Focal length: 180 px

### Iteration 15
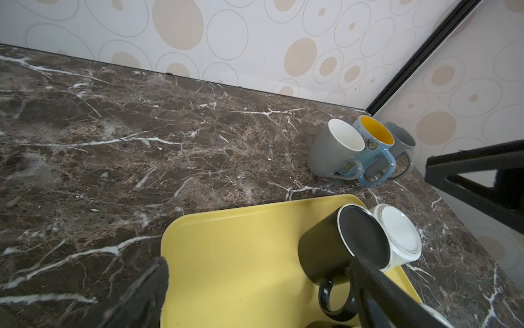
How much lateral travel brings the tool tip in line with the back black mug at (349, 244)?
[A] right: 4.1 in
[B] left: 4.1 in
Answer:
[A]

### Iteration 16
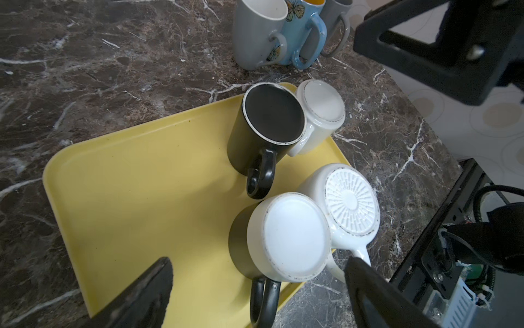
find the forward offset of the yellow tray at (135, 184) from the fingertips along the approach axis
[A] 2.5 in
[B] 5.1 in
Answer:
[B]
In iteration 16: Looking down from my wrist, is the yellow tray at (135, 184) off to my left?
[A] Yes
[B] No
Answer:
[A]

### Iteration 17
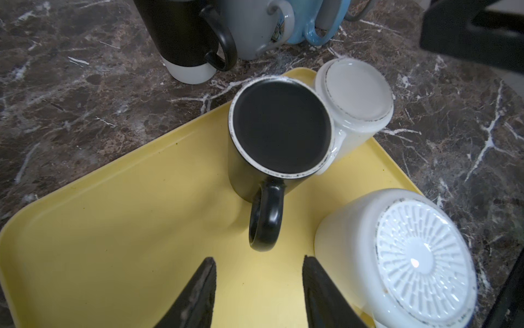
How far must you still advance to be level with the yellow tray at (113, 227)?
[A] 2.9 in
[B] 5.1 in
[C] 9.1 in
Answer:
[A]
